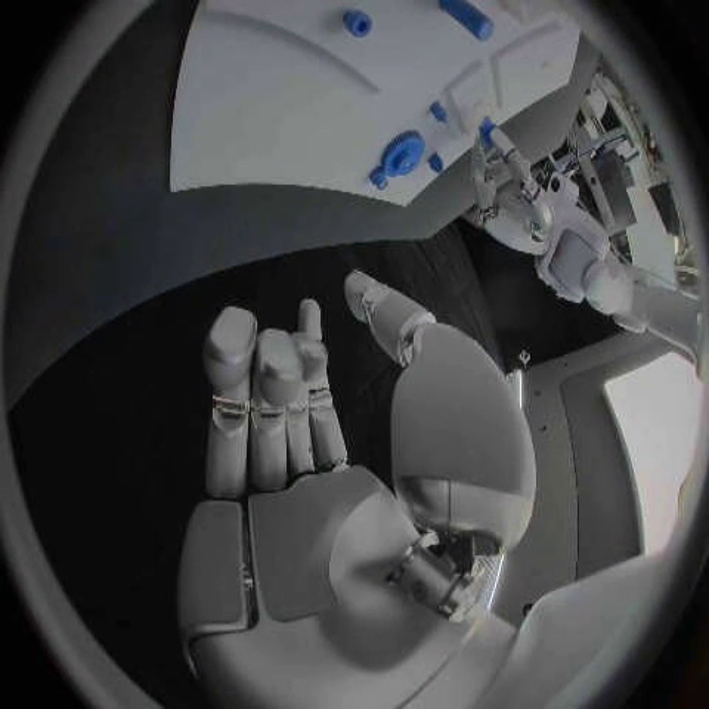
* **the point at (x=468, y=185) or the point at (x=443, y=217) farther away:** The point at (x=443, y=217).
* **the point at (x=235, y=231) distance from viewpoint:** 7.8 inches.
* **distance from camera to the point at (x=390, y=195):** 12.2 inches.
* **the point at (x=511, y=305) depth:** 96.9 inches.
* **Distance (the point at (x=468, y=185), the point at (x=390, y=195)):** 12.0 inches.
